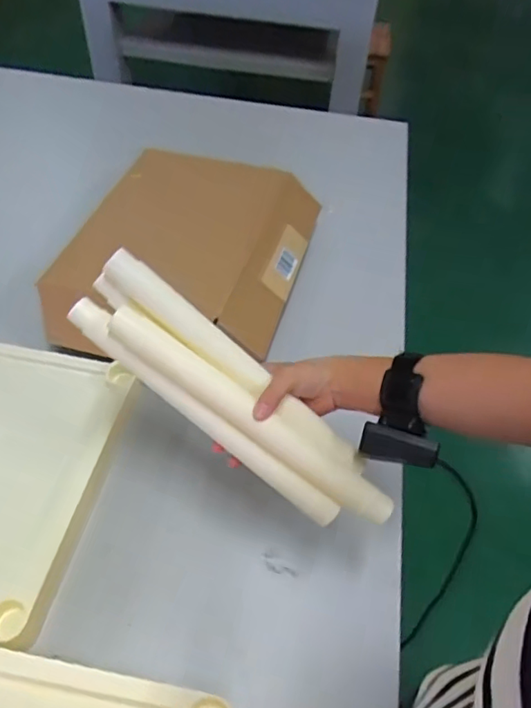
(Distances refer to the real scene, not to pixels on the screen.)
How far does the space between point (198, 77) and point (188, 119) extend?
1.057 meters

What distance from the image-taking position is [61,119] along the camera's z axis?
1.267 m

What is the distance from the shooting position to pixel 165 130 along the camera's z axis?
1.329 meters

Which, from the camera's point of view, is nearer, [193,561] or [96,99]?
[193,561]

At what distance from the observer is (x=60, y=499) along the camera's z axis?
61.9 cm

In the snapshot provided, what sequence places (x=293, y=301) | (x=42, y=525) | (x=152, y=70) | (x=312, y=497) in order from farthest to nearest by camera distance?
(x=152, y=70)
(x=293, y=301)
(x=42, y=525)
(x=312, y=497)

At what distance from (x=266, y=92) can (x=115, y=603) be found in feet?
7.266

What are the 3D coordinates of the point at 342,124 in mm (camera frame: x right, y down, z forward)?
(167, -498, 1202)

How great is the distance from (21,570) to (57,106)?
106.3cm

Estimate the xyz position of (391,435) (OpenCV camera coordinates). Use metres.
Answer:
(0.117, 0.076, 0.514)

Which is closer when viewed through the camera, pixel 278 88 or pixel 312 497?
pixel 312 497

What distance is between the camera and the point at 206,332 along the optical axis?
0.506m

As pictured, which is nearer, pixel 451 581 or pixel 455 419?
pixel 455 419

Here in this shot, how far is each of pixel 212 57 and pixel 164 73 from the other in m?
0.233

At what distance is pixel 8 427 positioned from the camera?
2.241ft

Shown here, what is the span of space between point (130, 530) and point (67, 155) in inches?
39.63

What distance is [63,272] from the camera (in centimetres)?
73.2

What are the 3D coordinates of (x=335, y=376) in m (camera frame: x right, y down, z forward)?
(0.067, 0.022, 0.532)

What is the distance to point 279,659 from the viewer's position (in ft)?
1.840

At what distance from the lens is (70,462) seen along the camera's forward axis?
64.6 centimetres

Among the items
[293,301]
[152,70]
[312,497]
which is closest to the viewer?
[312,497]

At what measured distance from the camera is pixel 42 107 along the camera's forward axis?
4.090 ft

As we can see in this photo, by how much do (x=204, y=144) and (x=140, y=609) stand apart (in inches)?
43.55
